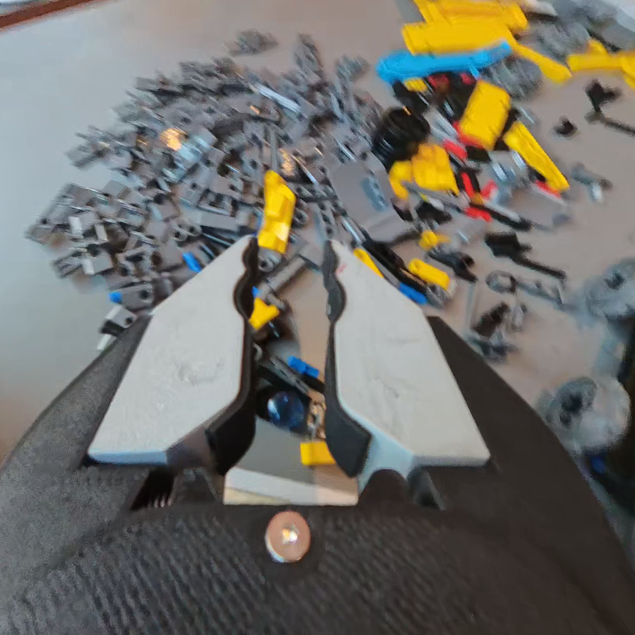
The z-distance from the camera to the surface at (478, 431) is 7 cm.
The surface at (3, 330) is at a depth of 17 cm.
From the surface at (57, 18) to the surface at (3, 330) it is 23 cm.
